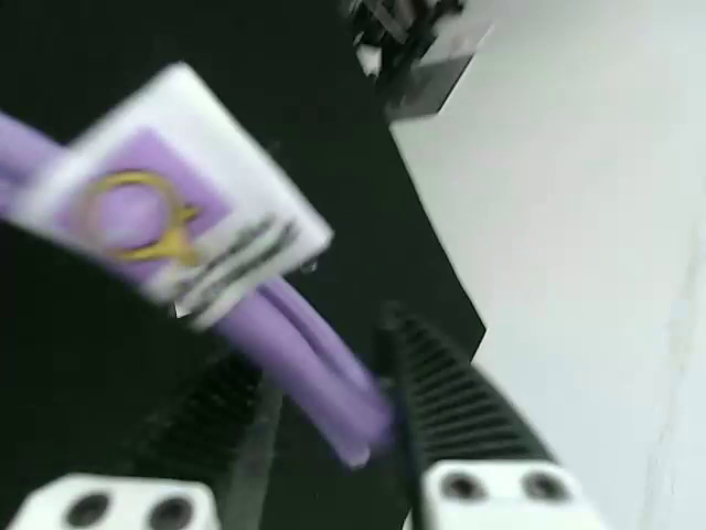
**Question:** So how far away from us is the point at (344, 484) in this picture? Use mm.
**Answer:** 452

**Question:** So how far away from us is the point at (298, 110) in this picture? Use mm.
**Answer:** 412

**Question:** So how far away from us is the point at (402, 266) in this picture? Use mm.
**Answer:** 517

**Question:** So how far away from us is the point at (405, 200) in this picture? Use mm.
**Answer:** 522

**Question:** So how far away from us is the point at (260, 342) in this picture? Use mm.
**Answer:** 98

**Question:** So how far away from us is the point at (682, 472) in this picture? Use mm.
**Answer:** 471

